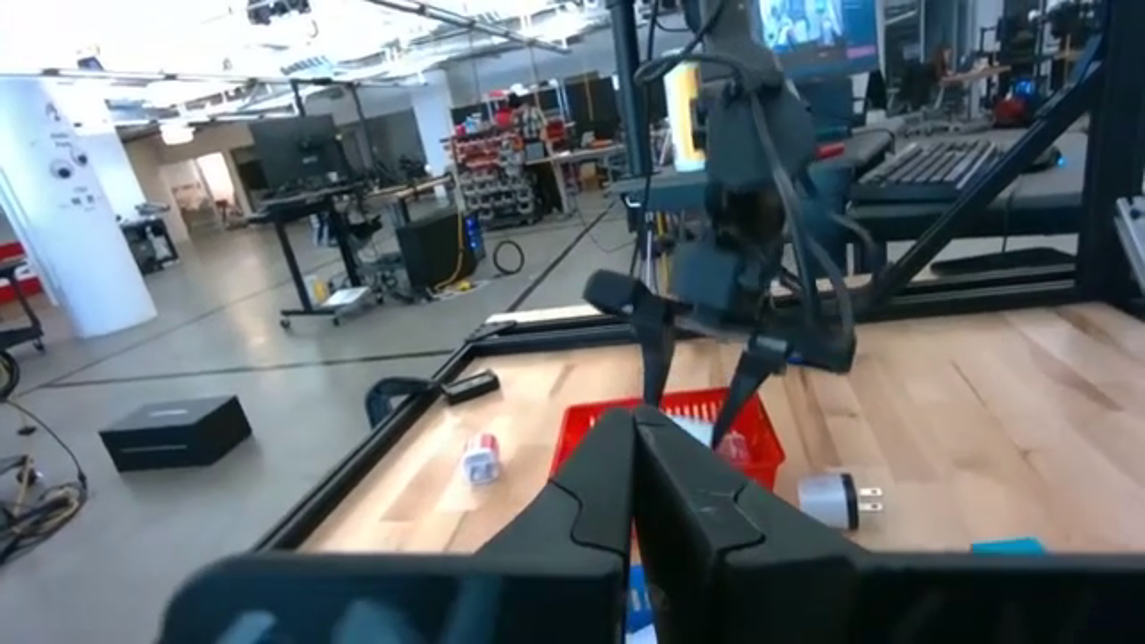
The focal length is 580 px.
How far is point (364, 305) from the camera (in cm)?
442.2
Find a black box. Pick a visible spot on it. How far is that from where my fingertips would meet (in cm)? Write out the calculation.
Where the fingertips would meet: at (631, 428), depth ≈ 11.0 cm
Black box: at (181, 432), depth ≈ 248.6 cm
Ahead = object depth - fingertip depth = 248.6 - 11.0 = 237.6 cm
Right of the fingertips ≈ -172.6 cm
Down from the fingertips ≈ 43.4 cm
Distance = sqrt(ahead^2 + right^2 + down^2) = sqrt(237.6^2 + (-172.6)^2 + 43.4^2) = 296.9 cm
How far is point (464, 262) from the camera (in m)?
4.61
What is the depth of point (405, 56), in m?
5.00
